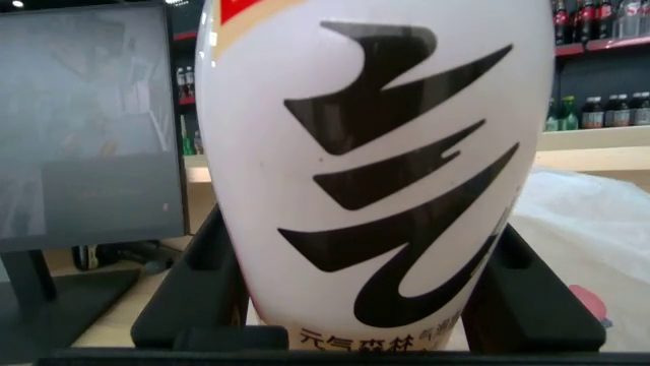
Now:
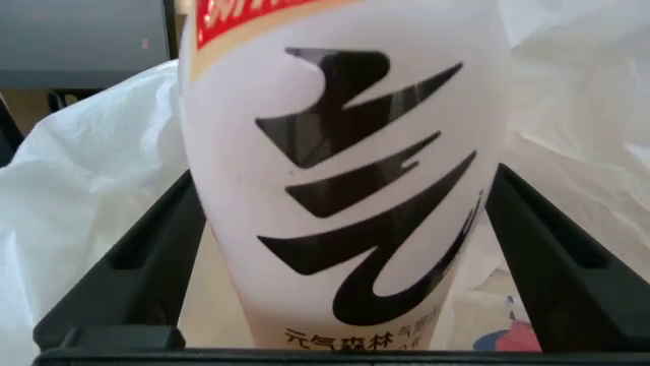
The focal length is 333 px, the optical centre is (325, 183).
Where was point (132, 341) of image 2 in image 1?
out of view
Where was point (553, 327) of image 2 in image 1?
on the gripper
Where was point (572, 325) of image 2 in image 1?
on the gripper
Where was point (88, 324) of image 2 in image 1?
on the gripper
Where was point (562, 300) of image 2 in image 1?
on the gripper
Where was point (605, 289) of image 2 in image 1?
on the gripper
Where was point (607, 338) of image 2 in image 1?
on the gripper
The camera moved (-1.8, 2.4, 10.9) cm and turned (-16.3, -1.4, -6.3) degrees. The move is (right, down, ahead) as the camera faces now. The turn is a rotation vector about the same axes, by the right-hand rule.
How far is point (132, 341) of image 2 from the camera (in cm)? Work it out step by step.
In image 1: out of view, so can't triangulate
Estimated depth ≈ 6.0 cm
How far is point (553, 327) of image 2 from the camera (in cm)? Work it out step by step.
In image 1: it moves with the camera, so can't triangulate
Estimated depth ≈ 8.0 cm
